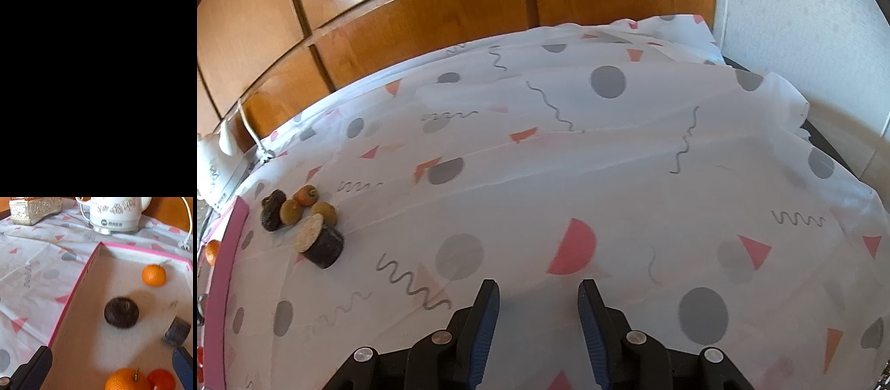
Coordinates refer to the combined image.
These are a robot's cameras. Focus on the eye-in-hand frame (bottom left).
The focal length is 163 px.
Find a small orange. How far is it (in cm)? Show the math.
Pixel: (154, 275)
Edge pixels: (154, 264), (154, 286)
Size in the image = 286 - 264 = 22 px
True size: about 3.5 cm
Distance = focal length * true size / size in the image = 163 * 3.5 / 22 = 25.9 cm
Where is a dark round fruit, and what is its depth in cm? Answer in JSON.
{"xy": [121, 312], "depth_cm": 18.6}
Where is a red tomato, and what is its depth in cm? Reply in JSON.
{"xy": [162, 383], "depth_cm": 13.0}
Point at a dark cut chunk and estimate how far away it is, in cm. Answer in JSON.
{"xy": [176, 331], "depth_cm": 17.0}
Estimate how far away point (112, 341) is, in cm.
18.3
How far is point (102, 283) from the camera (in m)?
0.254
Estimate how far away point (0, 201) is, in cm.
76.3
